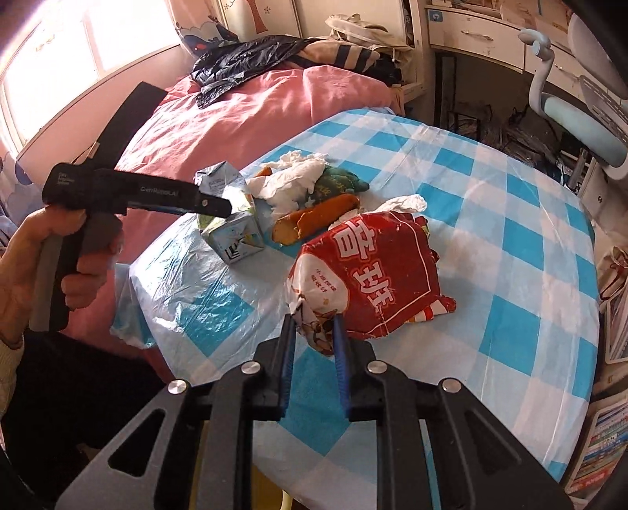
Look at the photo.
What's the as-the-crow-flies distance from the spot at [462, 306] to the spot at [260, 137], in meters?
It comes to 0.38 m.

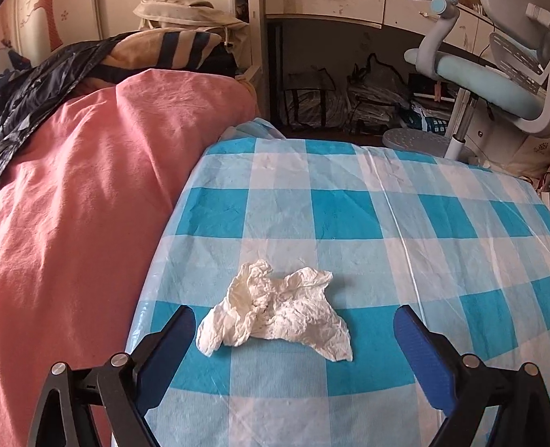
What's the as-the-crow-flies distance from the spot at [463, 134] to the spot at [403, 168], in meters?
It comes to 0.60 m.

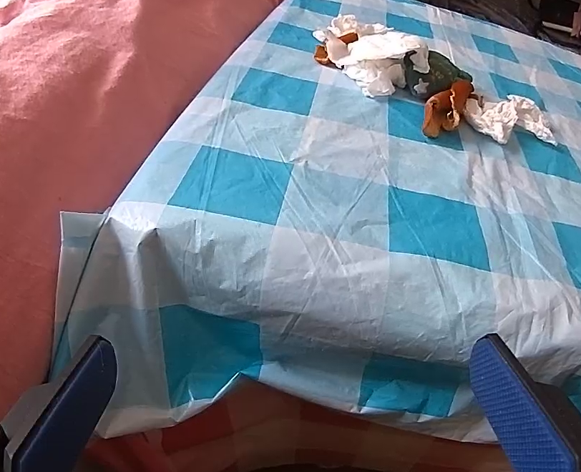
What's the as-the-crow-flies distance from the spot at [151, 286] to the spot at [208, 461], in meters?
It comes to 0.21 m.

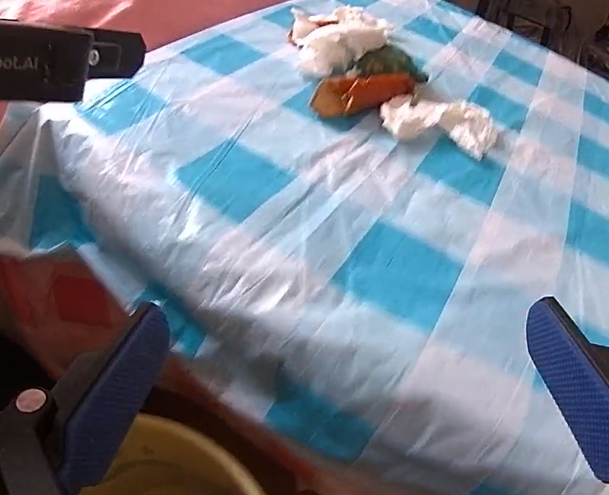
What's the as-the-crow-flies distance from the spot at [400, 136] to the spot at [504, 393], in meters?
It comes to 0.18 m.

